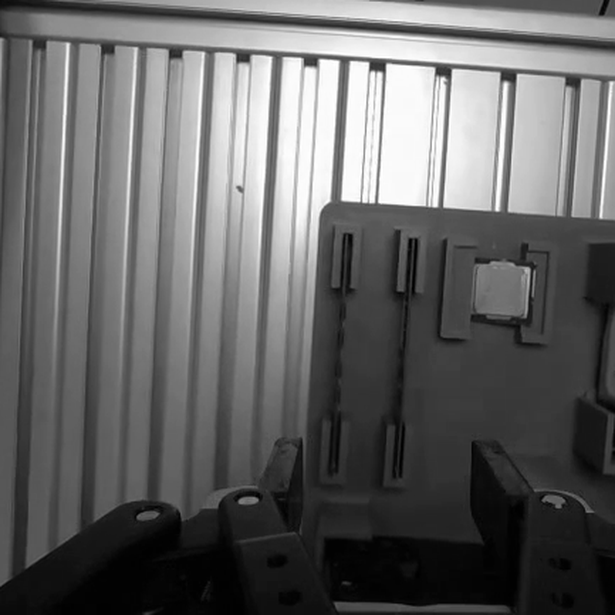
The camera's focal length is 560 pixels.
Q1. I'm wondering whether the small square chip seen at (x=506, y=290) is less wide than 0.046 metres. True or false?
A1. true

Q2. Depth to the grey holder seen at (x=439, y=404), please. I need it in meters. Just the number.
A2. 0.331

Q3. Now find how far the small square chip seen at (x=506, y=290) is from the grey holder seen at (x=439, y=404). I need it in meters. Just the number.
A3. 0.077

